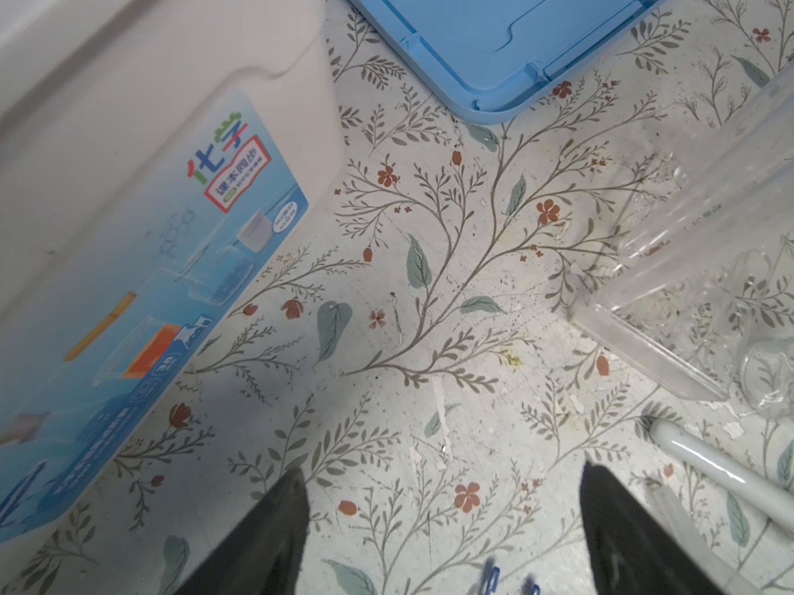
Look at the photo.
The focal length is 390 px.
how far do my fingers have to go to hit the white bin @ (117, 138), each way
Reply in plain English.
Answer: Move 8.5 centimetres to the left, 7.1 centimetres up and 4.6 centimetres forward.
